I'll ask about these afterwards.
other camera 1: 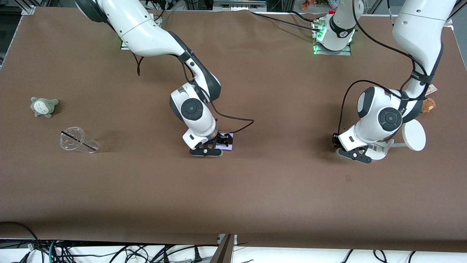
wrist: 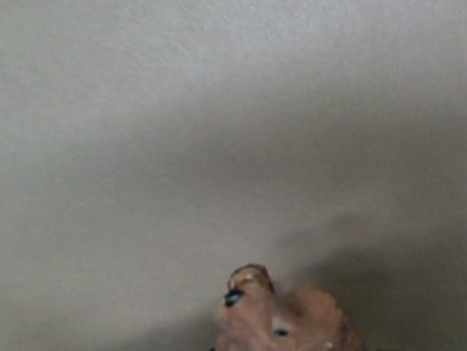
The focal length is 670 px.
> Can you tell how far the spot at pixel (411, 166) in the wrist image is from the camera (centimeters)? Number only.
18.5
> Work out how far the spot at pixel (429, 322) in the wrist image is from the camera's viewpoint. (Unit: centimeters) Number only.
19.3
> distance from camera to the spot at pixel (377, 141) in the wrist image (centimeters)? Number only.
18.5
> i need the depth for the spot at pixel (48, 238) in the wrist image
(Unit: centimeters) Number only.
20.4
